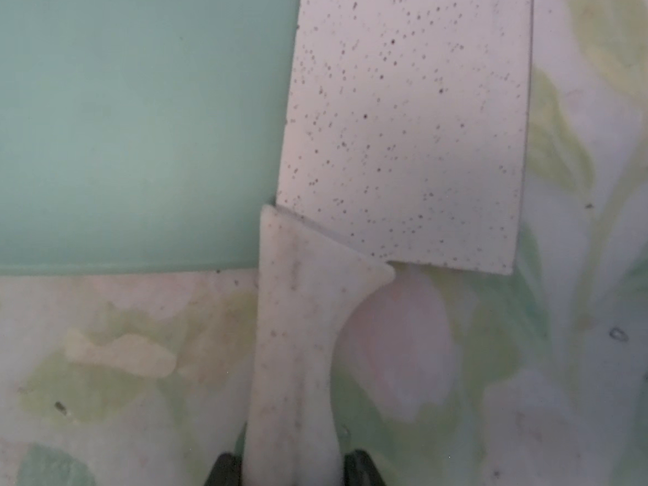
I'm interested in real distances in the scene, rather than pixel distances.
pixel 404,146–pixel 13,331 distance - 0.118 m
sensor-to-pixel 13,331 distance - 0.089 m
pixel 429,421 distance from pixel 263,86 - 0.101 m
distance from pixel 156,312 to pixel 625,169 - 0.147 m
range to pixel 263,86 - 0.105 m
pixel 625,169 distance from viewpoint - 0.128 m
